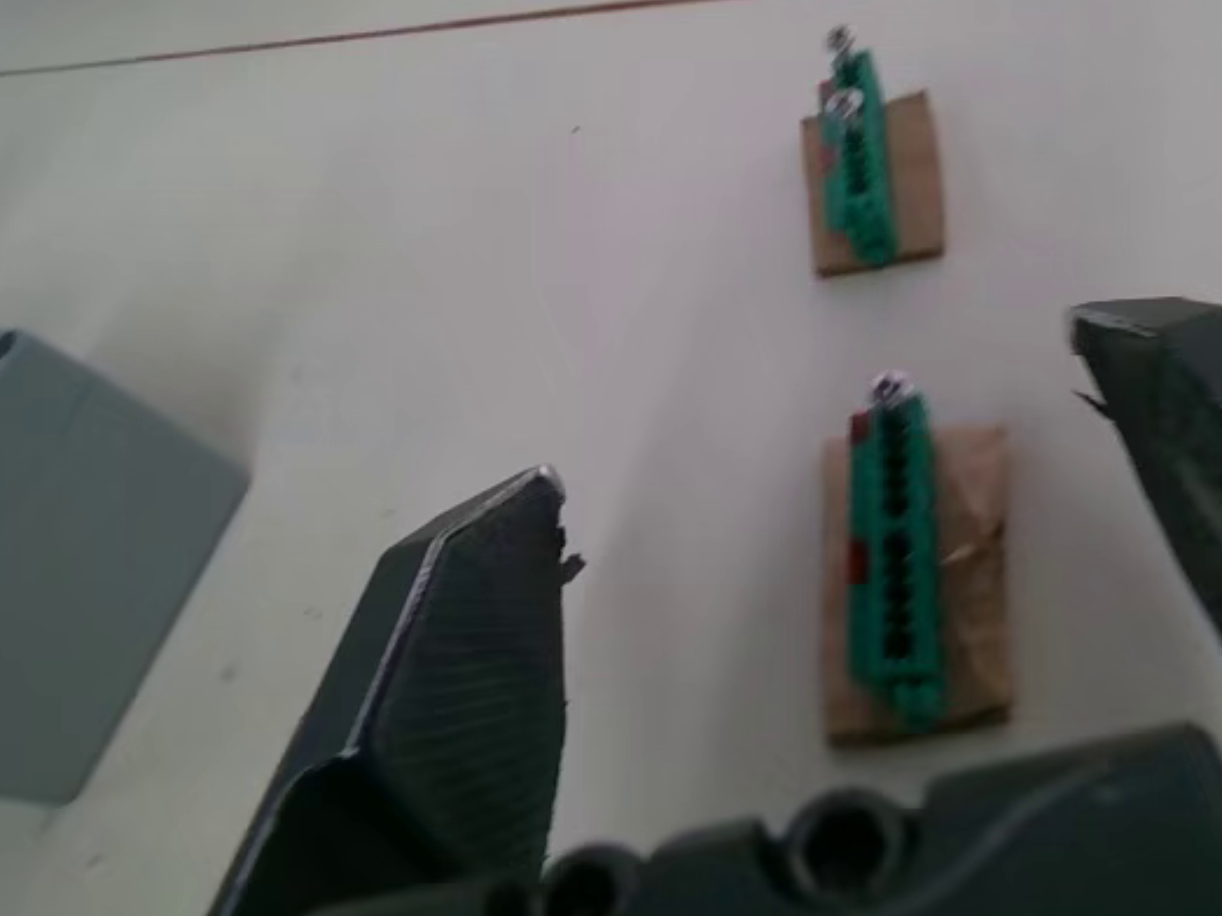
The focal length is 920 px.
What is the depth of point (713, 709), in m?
0.124
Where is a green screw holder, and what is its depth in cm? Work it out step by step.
Pixel: (891, 466)
Endpoints: (896, 375), (896, 711)
Size in pixels = 711 - 375 = 336 px
Physical size: about 4.5 cm
Distance from the camera = focal length * physical size / size in pixels = 920 * 4.5 / 336 = 12.3 cm
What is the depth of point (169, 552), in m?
0.179
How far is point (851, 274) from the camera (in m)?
0.162
